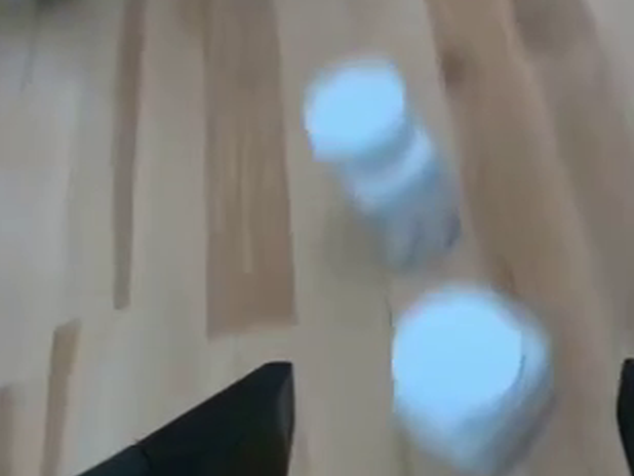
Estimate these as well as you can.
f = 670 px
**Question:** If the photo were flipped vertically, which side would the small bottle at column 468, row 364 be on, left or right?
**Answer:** right

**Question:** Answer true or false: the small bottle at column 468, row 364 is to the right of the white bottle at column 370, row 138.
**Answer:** true

